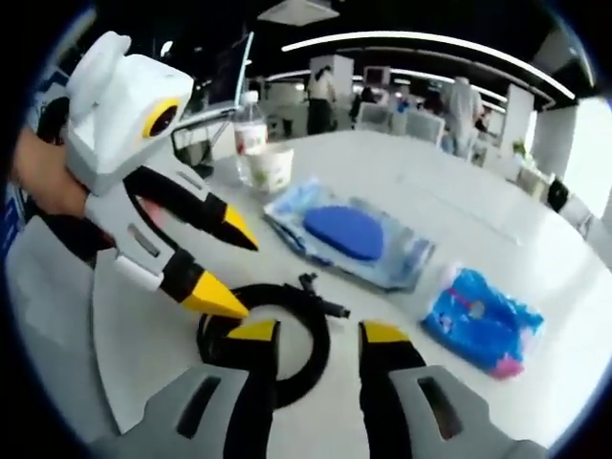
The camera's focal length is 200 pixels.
A grasp on the paper cup seen at [271, 164] requires a jaw opening of about 64 mm.
The paper cup seen at [271, 164] appears at a camera distance of 274 mm.
